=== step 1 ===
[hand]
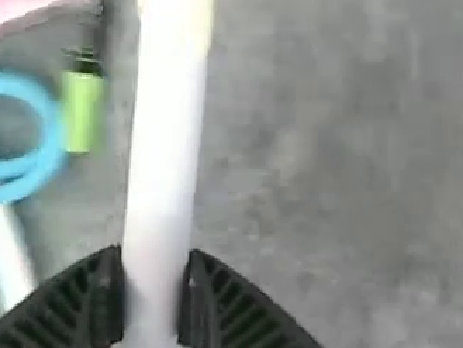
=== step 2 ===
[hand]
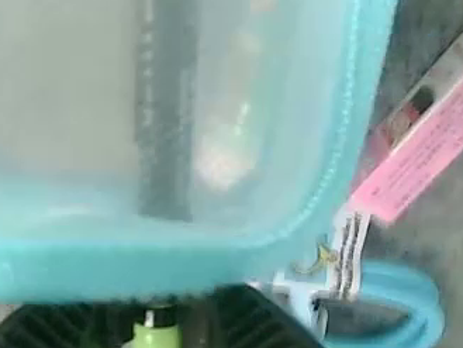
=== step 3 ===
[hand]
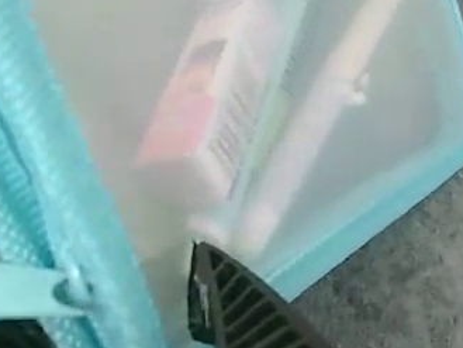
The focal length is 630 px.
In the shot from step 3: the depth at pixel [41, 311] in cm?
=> 8.8 cm or so.
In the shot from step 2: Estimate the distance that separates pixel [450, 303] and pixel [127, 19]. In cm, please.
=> 14.3 cm
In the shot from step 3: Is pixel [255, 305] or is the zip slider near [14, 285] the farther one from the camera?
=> Pixel [255, 305] is the farther one.
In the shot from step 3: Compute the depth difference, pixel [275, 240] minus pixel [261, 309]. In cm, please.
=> About 7.0 cm further away.
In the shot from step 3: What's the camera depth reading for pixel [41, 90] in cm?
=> Maybe 8.3 cm.
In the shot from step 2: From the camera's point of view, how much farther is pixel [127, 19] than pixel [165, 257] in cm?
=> Pixel [127, 19] is 4.9 cm farther back.
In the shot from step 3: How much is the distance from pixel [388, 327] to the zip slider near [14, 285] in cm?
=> Just about 16.0 cm.
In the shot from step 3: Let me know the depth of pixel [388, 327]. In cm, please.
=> The camera is 21.9 cm from pixel [388, 327].
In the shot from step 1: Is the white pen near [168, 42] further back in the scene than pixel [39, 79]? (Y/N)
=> N.
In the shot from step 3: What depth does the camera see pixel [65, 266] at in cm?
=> 9.0 cm.
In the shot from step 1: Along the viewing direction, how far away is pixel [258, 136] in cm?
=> The camera is 21.6 cm from pixel [258, 136].
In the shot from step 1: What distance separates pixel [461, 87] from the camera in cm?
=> Pixel [461, 87] sits about 22.5 cm away.
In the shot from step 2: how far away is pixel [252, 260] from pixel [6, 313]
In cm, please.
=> roughly 13.3 cm
